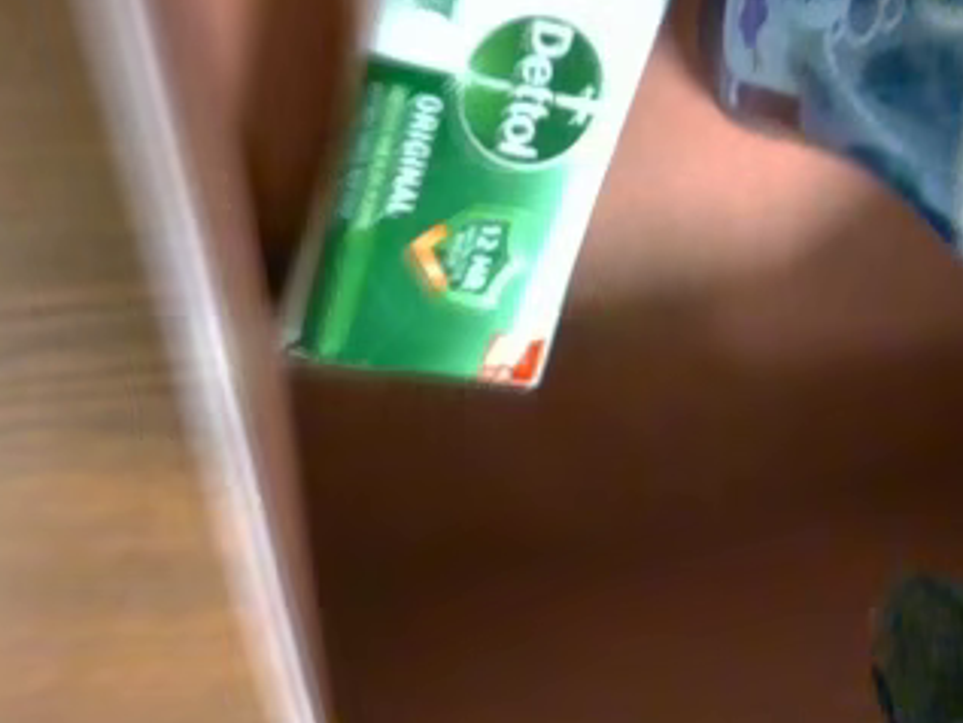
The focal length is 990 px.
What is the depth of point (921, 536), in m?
0.23
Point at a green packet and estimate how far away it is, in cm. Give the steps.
Position in the image: (508, 31)
Edge pixels: (348, 132), (600, 188)
Apparent span = sqrt((600 - 348)^2 + (188 - 132)^2) = 258 px
Actual span: about 4.9 cm
Distance from the camera = focal length * actual span / apparent span = 990 * 4.9 / 258 = 18.8 cm
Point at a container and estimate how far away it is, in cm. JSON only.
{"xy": [569, 569], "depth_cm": 24.0}
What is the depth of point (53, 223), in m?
0.21
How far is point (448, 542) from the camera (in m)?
0.25
